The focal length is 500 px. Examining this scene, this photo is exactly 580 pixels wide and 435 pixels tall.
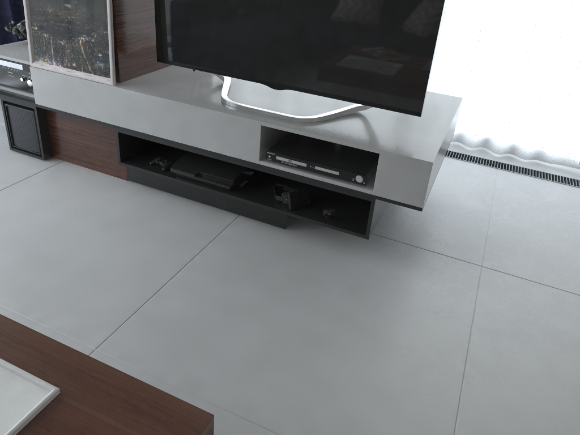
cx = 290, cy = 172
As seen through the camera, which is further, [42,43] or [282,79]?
[42,43]

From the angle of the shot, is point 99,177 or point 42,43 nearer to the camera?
point 42,43

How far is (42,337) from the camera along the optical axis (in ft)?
3.71

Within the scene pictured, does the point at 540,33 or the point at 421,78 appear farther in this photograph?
the point at 540,33

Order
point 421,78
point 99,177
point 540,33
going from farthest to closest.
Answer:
point 540,33
point 99,177
point 421,78

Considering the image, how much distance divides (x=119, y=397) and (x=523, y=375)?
4.05 ft

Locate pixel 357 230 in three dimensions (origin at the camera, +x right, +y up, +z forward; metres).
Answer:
(0.27, -0.23, 2.02)

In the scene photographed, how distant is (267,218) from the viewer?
7.31 ft

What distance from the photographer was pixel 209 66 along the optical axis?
87.5 inches

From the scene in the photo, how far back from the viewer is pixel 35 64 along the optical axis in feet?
7.79

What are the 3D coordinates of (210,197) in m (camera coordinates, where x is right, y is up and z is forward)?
(-0.37, -0.12, 2.32)

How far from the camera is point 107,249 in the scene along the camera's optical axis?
199 cm

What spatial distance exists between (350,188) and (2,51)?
197 centimetres

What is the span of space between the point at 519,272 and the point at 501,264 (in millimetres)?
73

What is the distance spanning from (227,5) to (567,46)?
6.44 feet

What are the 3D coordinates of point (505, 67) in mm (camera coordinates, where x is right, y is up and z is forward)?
(1285, 627, 2982)

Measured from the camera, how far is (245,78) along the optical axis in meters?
2.17

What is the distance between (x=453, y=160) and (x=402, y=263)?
1203 mm

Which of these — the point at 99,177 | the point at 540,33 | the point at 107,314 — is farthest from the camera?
the point at 540,33

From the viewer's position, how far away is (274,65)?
6.86 feet

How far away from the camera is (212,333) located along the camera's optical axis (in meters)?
1.64

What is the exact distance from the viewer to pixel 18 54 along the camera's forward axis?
8.39 ft

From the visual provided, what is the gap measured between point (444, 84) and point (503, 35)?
0.43 meters
